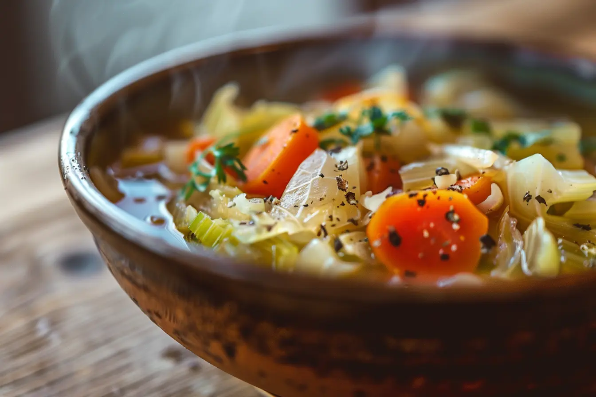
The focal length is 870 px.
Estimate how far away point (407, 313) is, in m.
0.162
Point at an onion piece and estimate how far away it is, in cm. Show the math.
Location: (466, 154)
Edges: (429, 146), (496, 160)
Size in the image = sqrt((496 - 429)**2 + (160 - 146)**2) = 68 px
Actual size ~ 1.8 cm
Depth = focal length * actual size / size in the image = 870 * 1.8 / 68 = 23.0 cm
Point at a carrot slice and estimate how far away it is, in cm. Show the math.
Location: (427, 235)
Edges: (367, 235), (486, 232)
Size in the image = sqrt((486 - 367)**2 + (235 - 232)**2) = 119 px
Actual size ~ 2.6 cm
Depth = focal length * actual size / size in the image = 870 * 2.6 / 119 = 19.0 cm
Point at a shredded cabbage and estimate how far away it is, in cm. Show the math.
Location: (325, 190)
Edges: (305, 226), (351, 146)
Size in the image = sqrt((351 - 305)**2 + (226 - 146)**2) = 92 px
Actual size ~ 2.3 cm
Depth = focal length * actual size / size in the image = 870 * 2.3 / 92 = 21.7 cm
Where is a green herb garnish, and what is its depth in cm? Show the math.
Location: (372, 124)
Edges: (342, 134), (405, 112)
Size in the image = sqrt((405 - 342)**2 + (134 - 112)**2) = 67 px
Actual size ~ 1.9 cm
Depth = focal length * actual size / size in the image = 870 * 1.9 / 67 = 24.7 cm
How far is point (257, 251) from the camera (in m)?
0.200
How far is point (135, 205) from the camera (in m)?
0.241
